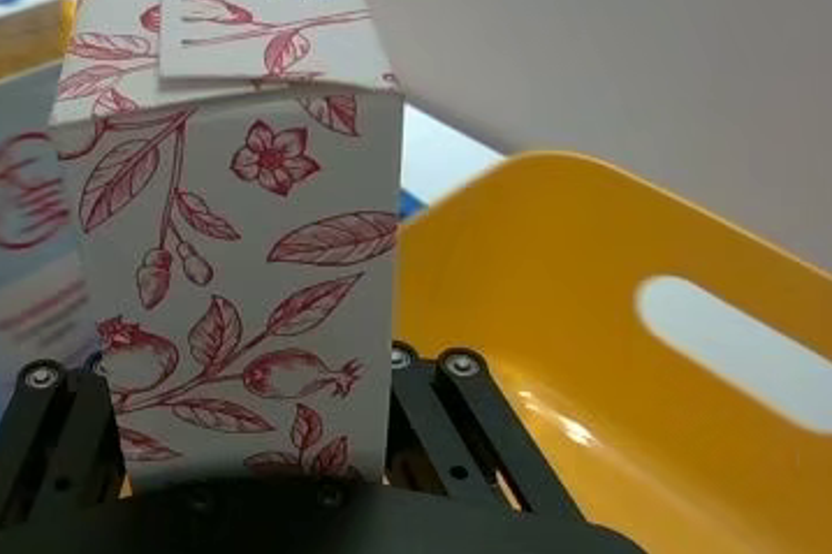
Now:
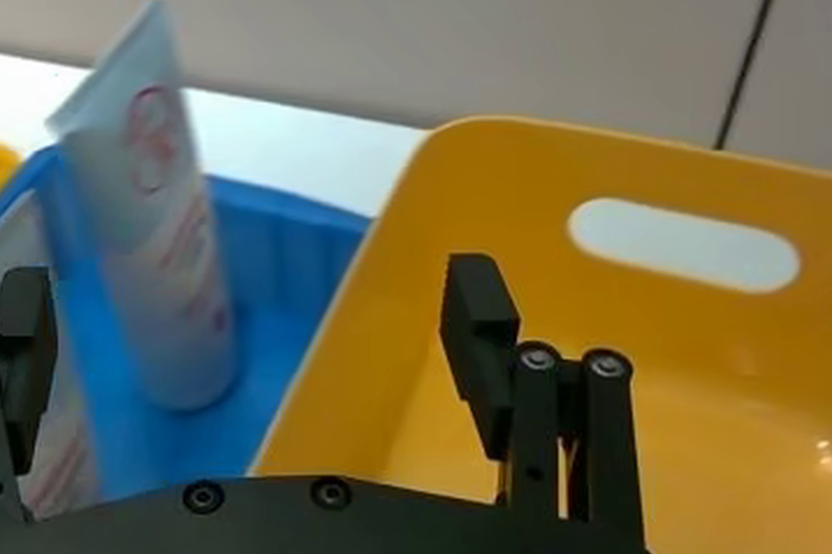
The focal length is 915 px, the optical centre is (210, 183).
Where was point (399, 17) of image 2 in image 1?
[572, 62]
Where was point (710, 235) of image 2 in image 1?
[813, 383]
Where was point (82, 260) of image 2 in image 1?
hidden
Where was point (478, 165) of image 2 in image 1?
[565, 202]
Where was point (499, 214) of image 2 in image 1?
[572, 260]
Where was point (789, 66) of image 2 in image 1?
out of view
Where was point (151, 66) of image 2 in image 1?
out of view
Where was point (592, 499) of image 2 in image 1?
on the gripper
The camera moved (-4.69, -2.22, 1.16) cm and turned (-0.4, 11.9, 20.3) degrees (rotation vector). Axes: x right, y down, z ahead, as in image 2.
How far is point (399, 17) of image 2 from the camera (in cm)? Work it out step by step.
Match in image 1: (572, 62)
Lens distortion: small
Without the rotation = (572, 62) rotated by (0.4, -11.9, -20.3) degrees = (309, -18)
Shift in x = 309 - 399 = -90 px
Pixels from centre = 309 - 210 = 99 px
Depth = (focal length · move right - pixels from centre · move ahead) / shift = (915 · (-4.69) - 99 · 1.16) / (-90) = (-4291.35 - 114.84) / (-90) = -4406.19 / (-90) = 49.0 cm
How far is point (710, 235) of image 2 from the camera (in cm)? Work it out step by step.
Match in image 1: (813, 383)
Lens distortion: too large to triangulate
Depth by eye ≈ 43.4 cm
